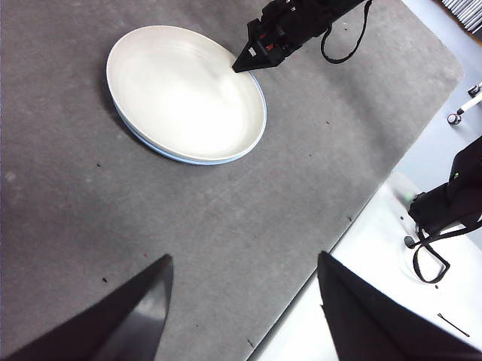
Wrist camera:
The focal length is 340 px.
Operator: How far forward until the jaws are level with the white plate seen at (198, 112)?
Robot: ~35.0 centimetres
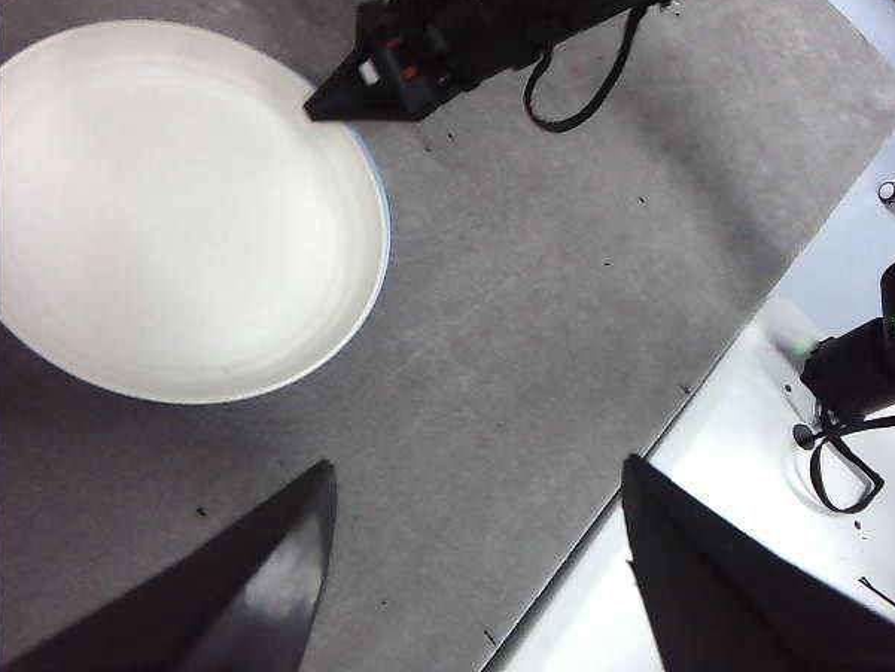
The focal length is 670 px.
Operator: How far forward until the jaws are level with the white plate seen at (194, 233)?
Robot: ~23.0 centimetres
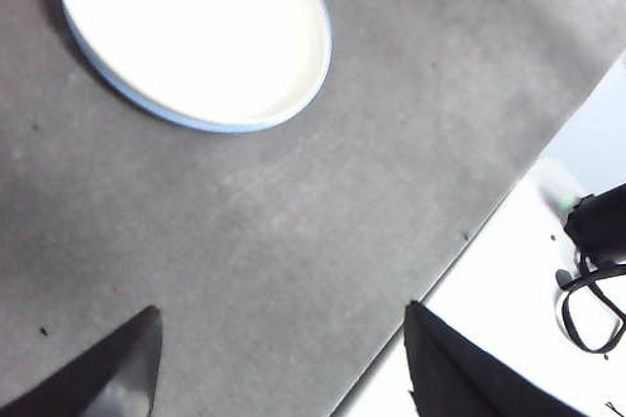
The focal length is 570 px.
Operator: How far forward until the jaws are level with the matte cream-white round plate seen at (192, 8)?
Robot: ~34.9 centimetres
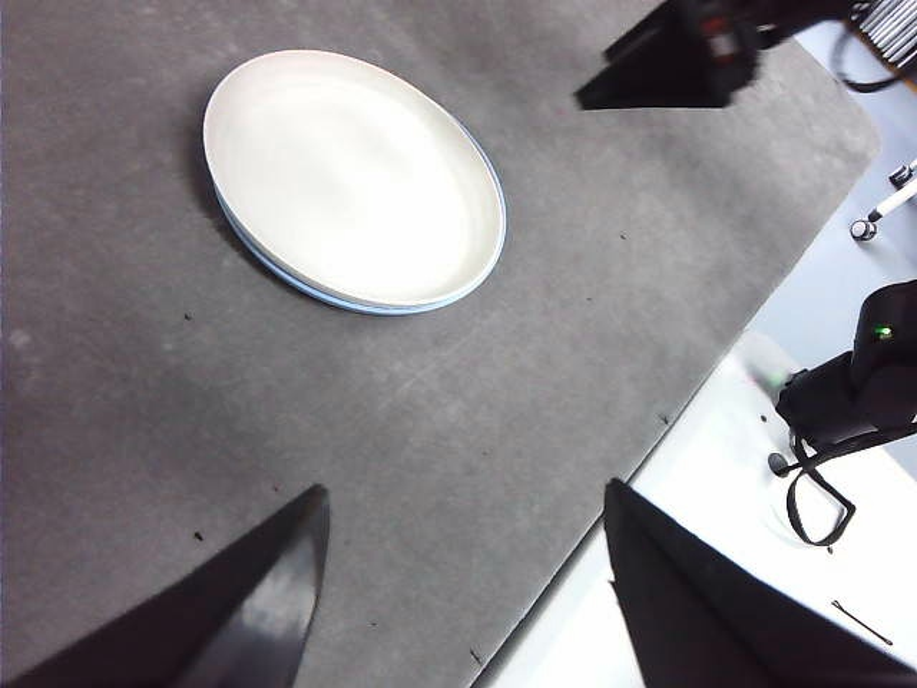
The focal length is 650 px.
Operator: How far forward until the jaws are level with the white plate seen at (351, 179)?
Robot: ~36.3 centimetres
